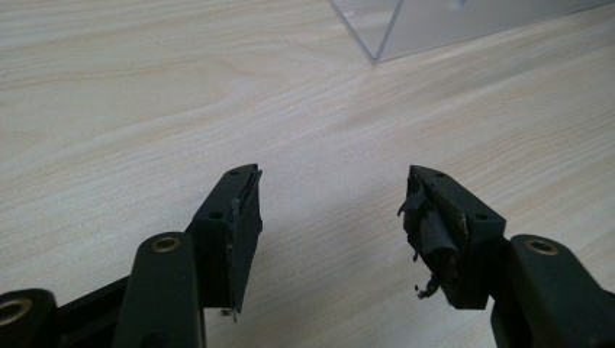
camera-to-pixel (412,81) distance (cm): 17.0
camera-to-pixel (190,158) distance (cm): 13.4
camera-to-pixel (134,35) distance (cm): 16.1
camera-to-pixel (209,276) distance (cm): 7.2
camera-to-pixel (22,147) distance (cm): 12.7
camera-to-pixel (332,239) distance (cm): 12.6
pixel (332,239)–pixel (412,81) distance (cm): 9.9
